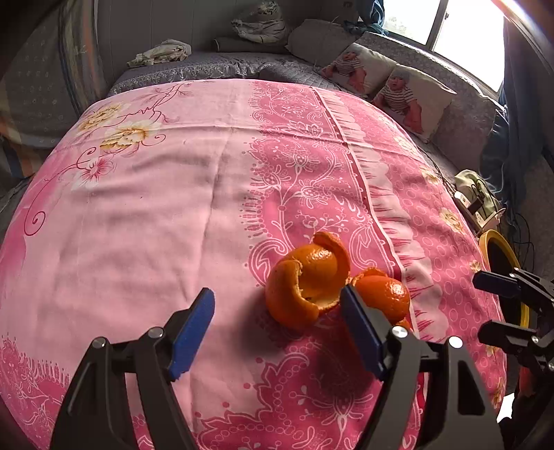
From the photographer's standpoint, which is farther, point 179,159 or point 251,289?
point 179,159

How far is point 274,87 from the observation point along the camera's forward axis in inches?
13.48

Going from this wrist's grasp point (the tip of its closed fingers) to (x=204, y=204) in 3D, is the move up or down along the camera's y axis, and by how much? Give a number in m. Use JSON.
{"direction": "up", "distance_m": 0.062}

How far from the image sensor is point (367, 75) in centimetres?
88.2

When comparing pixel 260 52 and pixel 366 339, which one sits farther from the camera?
pixel 260 52

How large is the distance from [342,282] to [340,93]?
45.5 cm

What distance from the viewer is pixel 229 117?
0.264 m

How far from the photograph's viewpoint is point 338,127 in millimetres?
294

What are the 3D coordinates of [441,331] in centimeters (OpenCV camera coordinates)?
(15.1, 8.9, 13.8)

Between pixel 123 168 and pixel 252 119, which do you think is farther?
pixel 252 119

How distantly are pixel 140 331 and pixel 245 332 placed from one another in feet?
0.237

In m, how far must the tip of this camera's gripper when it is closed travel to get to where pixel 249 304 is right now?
0.023

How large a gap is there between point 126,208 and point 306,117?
0.918ft

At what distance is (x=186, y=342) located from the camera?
2.98 inches

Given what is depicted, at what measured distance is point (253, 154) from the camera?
22.0 centimetres

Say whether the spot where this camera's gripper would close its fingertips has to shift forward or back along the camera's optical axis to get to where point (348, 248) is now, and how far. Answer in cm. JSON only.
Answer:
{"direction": "forward", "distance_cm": 4.6}

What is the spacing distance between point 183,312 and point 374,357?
0.086 m

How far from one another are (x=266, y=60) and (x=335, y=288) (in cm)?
163.2

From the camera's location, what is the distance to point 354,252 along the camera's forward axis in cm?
17.6

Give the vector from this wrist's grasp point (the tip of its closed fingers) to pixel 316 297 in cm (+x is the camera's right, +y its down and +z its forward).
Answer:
(2.6, 0.5, 0.1)

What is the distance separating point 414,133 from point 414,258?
0.957 meters

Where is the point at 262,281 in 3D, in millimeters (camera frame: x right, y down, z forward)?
(-10, 33, 150)

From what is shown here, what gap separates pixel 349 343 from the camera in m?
0.131

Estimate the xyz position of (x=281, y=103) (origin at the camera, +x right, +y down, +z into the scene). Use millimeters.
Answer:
(8, -224, 311)

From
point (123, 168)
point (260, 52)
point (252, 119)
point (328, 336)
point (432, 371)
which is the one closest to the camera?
point (432, 371)

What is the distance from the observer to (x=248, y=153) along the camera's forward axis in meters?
0.220

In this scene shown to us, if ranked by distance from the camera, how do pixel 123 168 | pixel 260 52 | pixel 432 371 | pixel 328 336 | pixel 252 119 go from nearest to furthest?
pixel 432 371
pixel 328 336
pixel 123 168
pixel 252 119
pixel 260 52
